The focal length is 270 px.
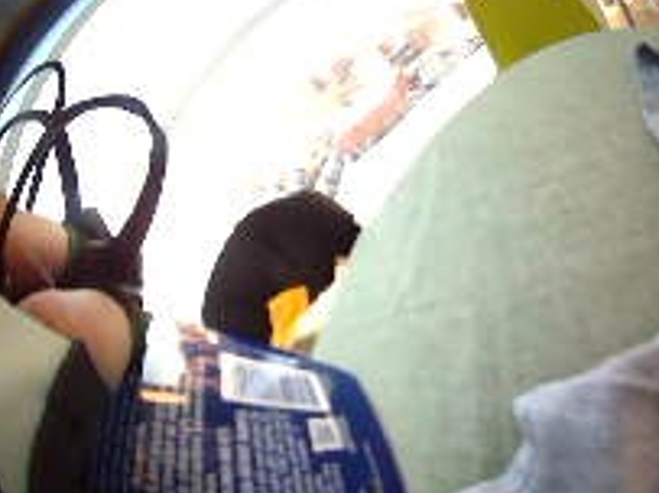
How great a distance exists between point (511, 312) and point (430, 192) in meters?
0.143

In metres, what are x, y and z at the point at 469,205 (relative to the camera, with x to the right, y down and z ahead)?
(0.104, -0.034, 0.184)

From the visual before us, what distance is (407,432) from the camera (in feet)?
0.426

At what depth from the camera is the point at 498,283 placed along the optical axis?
13.3 centimetres

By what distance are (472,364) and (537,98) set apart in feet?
0.777

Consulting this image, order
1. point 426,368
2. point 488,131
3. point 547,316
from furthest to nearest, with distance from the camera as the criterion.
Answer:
1. point 488,131
2. point 426,368
3. point 547,316

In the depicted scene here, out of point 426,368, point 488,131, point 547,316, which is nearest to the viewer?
point 547,316

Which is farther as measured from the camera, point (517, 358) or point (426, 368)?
point (426, 368)

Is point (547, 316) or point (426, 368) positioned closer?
point (547, 316)

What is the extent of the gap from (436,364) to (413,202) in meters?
0.157

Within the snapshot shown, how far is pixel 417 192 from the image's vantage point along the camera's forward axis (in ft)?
0.822

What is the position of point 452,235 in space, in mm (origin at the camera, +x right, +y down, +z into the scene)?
(90, -11, 184)

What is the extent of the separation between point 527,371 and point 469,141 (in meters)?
0.212

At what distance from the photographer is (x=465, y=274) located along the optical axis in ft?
0.514

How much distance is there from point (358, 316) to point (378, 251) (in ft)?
0.216

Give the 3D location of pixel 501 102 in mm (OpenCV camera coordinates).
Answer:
(164, -157, 209)

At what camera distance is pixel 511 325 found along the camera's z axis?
4.46 inches

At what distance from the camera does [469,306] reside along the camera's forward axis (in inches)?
5.62

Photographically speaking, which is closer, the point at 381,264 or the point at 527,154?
the point at 527,154

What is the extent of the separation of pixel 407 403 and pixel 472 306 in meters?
0.075

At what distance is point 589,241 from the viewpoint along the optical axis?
0.306 feet

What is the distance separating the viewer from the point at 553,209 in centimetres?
12.1

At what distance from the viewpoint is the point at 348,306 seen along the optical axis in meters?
0.252
